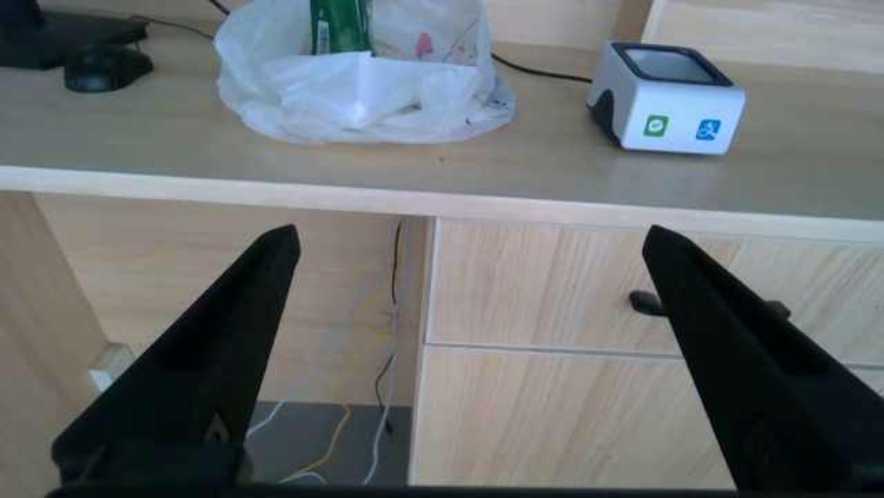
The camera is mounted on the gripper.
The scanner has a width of 5.2 inches.
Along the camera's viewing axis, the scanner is 13.8 inches out.
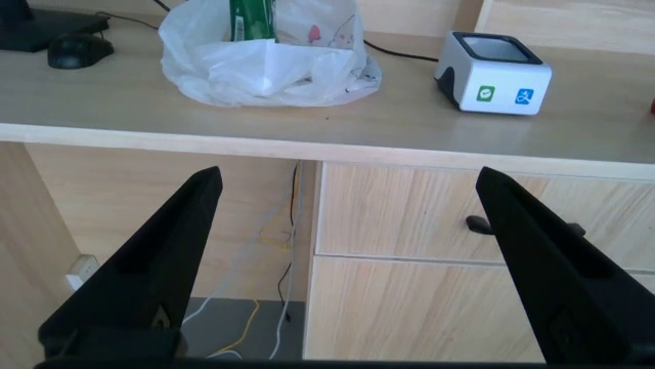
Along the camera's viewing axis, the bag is 10.4 inches out.
